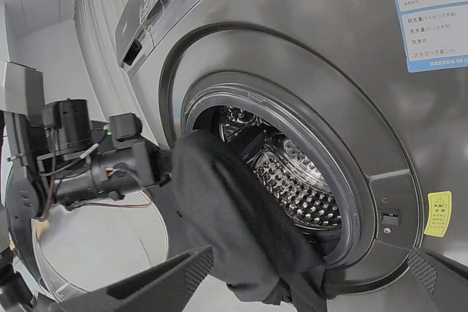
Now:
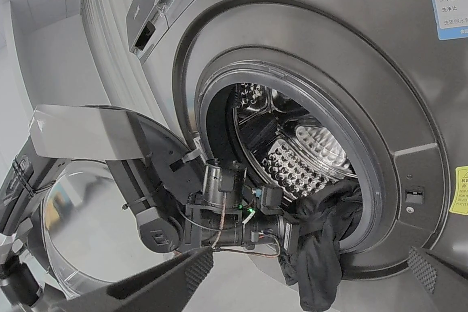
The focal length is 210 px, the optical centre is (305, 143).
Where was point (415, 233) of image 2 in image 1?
[393, 252]
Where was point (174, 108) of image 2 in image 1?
[161, 125]
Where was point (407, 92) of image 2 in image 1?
[379, 121]
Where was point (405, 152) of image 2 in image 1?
[379, 177]
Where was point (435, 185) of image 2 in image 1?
[410, 208]
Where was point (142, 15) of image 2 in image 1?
[130, 33]
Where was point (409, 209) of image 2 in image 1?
[386, 230]
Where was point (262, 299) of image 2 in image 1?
[251, 311]
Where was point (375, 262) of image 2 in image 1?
[358, 277]
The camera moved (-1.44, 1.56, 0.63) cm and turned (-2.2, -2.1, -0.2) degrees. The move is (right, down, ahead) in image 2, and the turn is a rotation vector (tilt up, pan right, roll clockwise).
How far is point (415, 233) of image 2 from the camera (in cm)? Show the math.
Same point in image 1: (393, 252)
Lens distortion: too large to triangulate
Depth by eye ≈ 21.0 cm
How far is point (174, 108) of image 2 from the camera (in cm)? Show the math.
Same point in image 1: (161, 125)
Lens distortion: too large to triangulate
Depth by eye ≈ 37.2 cm
